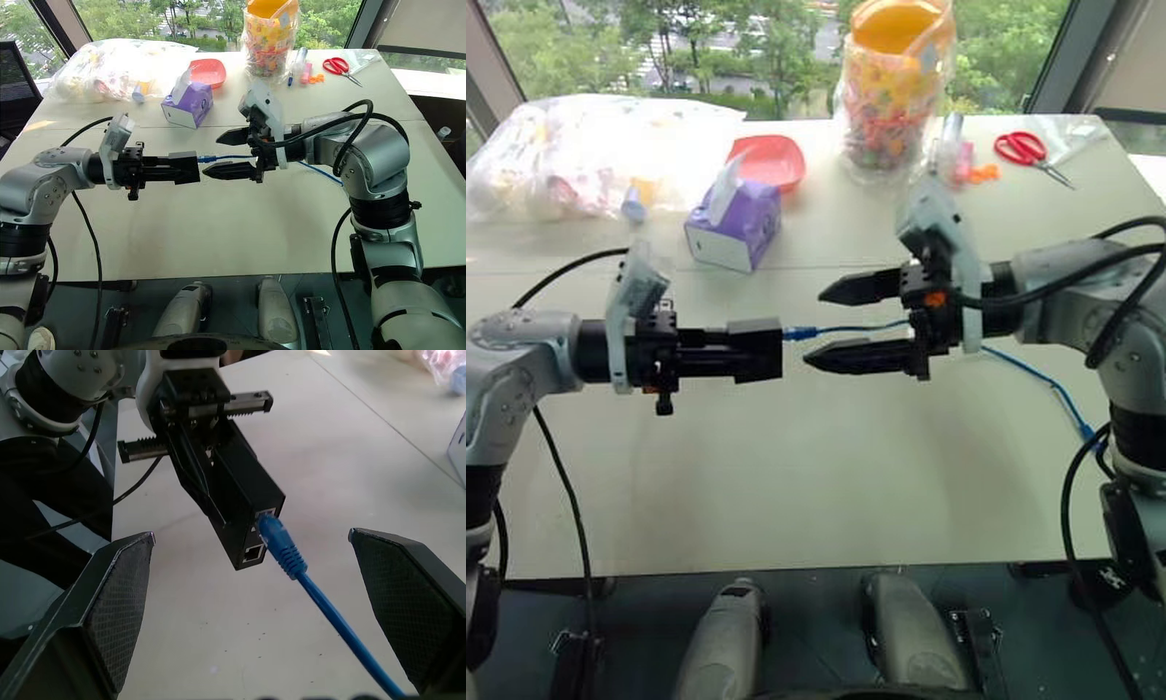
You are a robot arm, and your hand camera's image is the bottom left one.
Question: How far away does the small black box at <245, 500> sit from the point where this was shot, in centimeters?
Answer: 12.6 cm

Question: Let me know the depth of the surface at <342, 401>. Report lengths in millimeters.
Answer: 438 mm

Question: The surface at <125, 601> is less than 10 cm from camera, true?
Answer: Yes

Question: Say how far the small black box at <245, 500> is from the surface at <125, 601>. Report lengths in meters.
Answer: 0.068 m

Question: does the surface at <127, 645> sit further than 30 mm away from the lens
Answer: Yes

